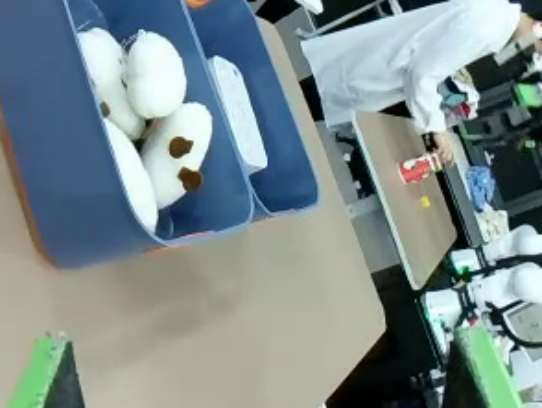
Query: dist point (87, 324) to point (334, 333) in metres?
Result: ~0.503 m
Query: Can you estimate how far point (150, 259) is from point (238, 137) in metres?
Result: ~0.186 m
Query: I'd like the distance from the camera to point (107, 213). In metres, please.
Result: ~0.432 m
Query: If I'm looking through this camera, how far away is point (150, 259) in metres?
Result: ~0.597 m
